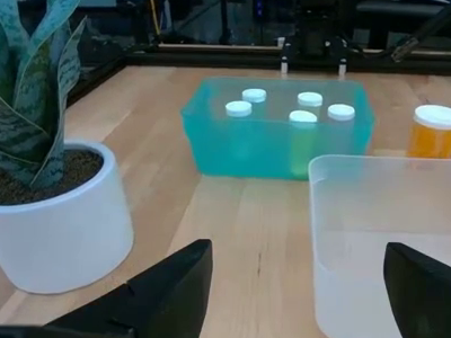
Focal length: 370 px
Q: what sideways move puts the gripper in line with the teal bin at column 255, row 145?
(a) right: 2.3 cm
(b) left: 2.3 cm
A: b
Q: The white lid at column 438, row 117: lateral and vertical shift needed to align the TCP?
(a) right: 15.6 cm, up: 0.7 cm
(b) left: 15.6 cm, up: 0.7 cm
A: a
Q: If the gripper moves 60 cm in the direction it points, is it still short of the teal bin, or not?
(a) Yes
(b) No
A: b
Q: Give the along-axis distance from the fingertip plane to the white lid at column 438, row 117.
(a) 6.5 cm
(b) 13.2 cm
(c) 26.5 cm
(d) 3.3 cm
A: c
